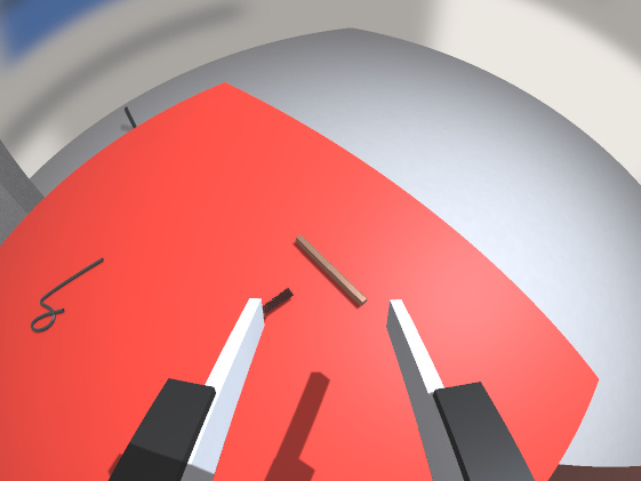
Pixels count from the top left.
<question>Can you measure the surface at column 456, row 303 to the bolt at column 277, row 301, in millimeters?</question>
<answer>138 millimeters.</answer>
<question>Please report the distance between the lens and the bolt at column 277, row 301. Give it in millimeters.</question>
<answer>185 millimeters.</answer>
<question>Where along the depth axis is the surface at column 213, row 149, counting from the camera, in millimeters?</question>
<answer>313 millimeters.</answer>
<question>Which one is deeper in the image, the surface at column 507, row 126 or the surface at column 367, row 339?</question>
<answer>The surface at column 507, row 126.</answer>
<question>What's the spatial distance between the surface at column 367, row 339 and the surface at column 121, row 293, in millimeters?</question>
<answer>227 millimeters.</answer>
